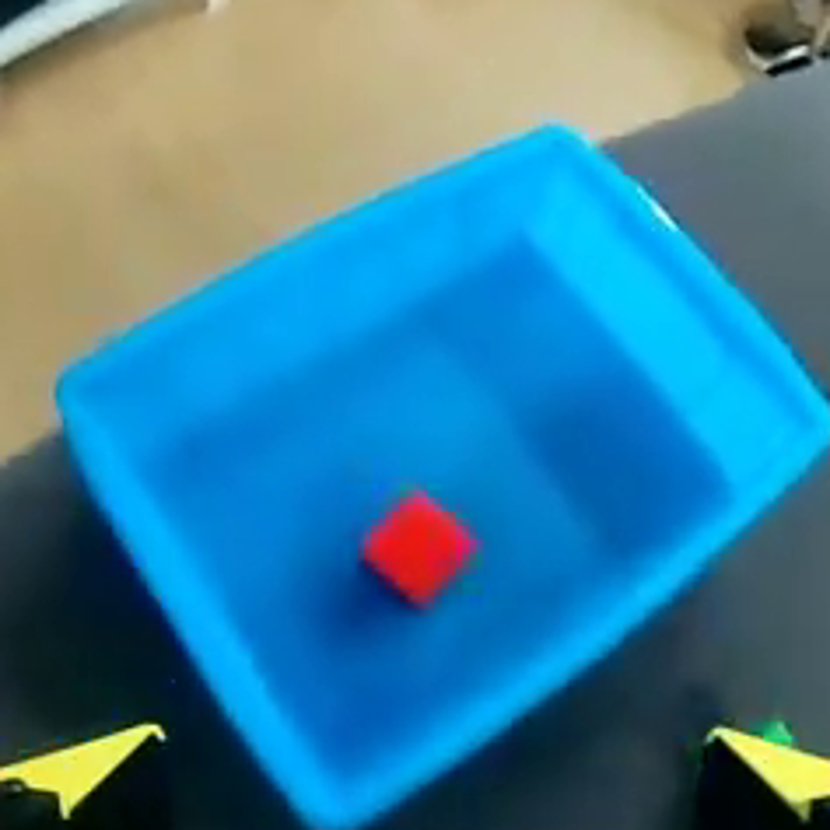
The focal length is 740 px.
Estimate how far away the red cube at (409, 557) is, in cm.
25.2
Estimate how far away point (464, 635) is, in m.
0.27
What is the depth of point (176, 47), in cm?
133.1
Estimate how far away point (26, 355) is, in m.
1.05
